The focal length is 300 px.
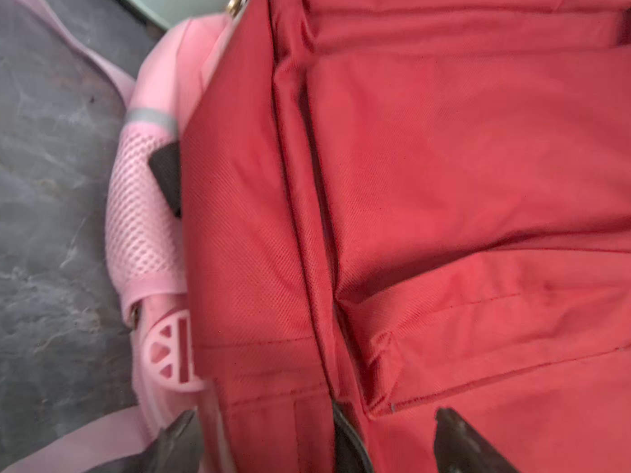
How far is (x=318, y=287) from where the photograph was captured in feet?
0.439

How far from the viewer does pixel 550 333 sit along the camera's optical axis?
16.1cm

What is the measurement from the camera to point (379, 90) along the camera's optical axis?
169 millimetres

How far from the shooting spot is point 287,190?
0.145 m

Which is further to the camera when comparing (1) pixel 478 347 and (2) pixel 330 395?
(1) pixel 478 347

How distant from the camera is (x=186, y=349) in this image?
0.125 m

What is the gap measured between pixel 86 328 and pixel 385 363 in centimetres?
13.6

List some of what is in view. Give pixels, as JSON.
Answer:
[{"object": "black band", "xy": [347, 459]}]

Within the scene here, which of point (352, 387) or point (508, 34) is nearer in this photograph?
point (352, 387)

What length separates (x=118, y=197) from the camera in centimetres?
13.4

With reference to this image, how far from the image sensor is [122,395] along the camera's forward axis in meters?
0.132

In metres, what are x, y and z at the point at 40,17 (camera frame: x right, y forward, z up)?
(-0.166, 0.188, 0.123)

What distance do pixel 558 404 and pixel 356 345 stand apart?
115 mm

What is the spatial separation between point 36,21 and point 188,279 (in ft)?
0.618

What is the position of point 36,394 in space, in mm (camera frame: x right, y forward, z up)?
(-106, 113, -56)

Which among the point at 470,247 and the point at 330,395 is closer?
the point at 330,395

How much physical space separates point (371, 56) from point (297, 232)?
4.16 inches

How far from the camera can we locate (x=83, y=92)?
0.187 metres
